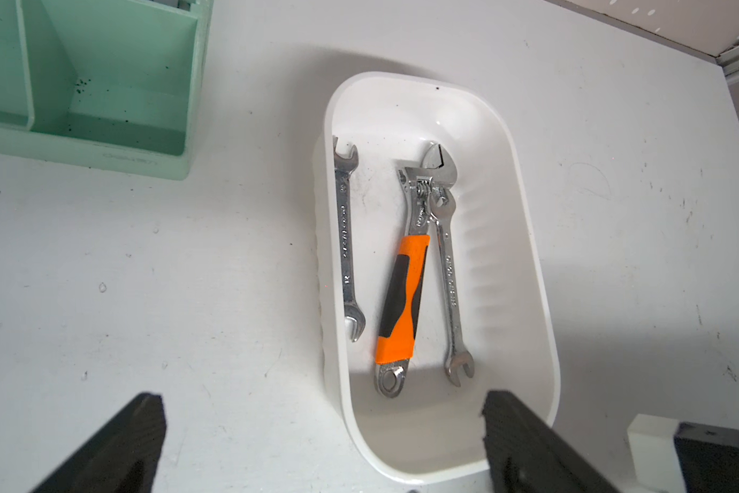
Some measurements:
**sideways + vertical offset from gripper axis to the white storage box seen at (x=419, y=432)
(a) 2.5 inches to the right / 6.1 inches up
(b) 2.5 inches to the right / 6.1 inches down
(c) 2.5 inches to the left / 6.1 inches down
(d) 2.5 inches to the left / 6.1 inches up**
(b)

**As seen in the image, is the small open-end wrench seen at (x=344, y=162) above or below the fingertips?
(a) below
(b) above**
(b)

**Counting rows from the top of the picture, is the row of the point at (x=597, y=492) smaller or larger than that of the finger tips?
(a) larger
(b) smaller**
(a)

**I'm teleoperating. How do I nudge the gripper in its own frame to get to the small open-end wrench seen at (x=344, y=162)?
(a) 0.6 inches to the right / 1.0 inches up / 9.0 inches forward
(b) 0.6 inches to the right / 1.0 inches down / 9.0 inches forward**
(b)

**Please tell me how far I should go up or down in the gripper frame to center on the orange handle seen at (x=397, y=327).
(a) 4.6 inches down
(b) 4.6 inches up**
(a)

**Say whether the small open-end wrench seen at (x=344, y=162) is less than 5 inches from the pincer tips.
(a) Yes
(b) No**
(b)

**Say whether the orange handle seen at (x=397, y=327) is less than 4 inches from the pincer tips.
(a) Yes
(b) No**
(b)

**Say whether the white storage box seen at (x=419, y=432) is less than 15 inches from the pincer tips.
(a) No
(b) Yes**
(b)

